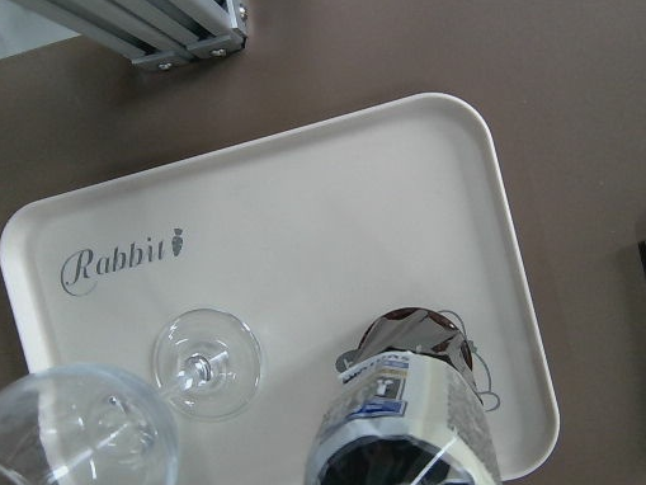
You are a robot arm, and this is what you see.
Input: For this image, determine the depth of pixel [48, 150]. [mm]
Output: Pixel [48, 150] lies at roughly 374 mm from the camera.
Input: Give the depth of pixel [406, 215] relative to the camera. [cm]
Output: Along the camera's viewing axis, pixel [406, 215] is 33.8 cm out.
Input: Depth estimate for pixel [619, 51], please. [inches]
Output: Relative to the camera, pixel [619, 51] sits at a depth of 12.3 in.
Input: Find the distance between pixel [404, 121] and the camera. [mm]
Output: Pixel [404, 121] has a depth from the camera of 334 mm.
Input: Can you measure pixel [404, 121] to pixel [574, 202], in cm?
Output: A string stretched from pixel [404, 121] to pixel [574, 202] would measure 10.5 cm.
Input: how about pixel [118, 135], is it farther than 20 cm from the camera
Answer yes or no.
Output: Yes
